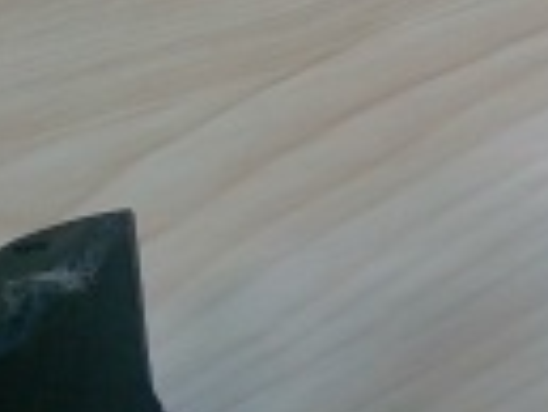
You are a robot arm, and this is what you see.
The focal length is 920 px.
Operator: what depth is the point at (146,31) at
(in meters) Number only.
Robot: 0.173
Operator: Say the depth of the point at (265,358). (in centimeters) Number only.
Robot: 13.6
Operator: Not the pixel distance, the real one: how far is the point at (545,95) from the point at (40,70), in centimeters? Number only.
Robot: 8.8
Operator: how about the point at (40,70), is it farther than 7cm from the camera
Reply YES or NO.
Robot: YES
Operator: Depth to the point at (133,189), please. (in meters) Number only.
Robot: 0.155
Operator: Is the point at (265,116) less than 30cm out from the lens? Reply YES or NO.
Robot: YES
